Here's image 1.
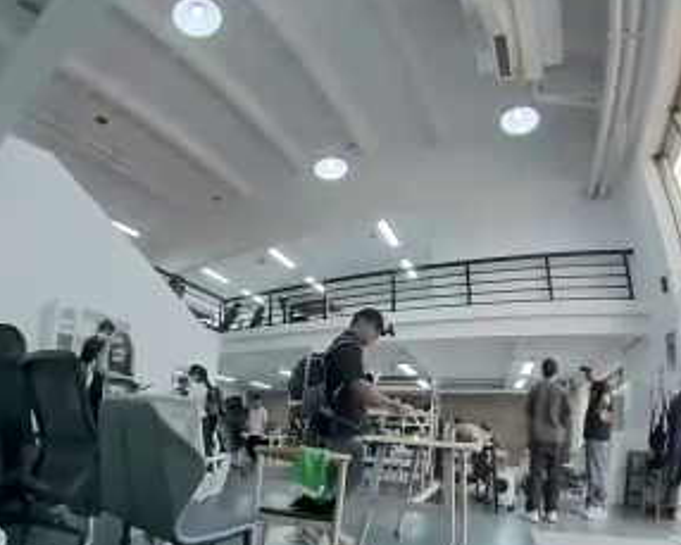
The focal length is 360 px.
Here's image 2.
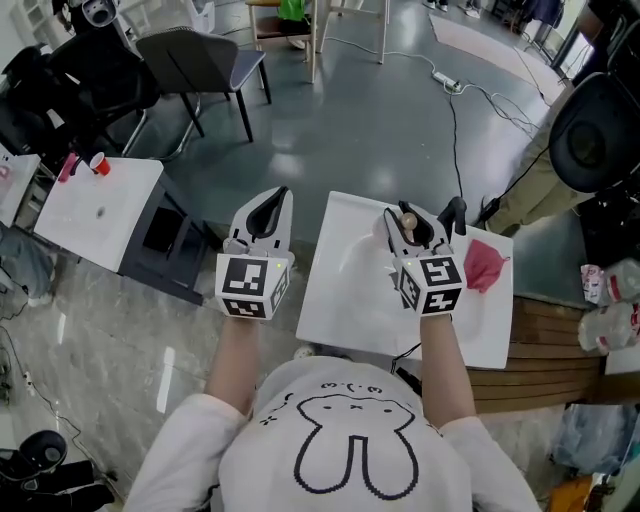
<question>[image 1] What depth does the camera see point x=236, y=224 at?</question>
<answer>approx. 851 centimeters</answer>
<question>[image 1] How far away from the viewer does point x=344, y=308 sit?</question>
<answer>approx. 764 centimeters</answer>
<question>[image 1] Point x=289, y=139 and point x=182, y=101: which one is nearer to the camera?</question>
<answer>point x=182, y=101</answer>
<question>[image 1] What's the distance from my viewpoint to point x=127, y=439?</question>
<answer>approx. 82 centimeters</answer>
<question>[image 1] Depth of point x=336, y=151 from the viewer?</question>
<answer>approx. 783 centimeters</answer>
